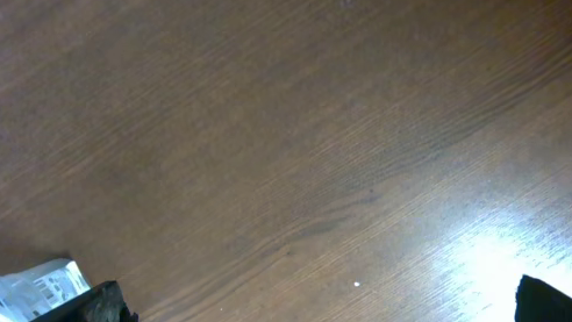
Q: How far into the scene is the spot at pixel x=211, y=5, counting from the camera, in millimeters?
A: approximately 359 millimeters
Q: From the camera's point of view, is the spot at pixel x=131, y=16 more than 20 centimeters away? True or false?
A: true
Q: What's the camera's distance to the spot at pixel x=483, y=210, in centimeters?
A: approximately 35.5 centimeters
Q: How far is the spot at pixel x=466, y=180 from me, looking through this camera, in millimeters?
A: approximately 355 millimeters
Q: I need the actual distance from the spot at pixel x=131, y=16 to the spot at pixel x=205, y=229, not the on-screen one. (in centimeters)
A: approximately 21.2 centimeters
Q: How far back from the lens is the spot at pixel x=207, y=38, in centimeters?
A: approximately 36.0 centimeters
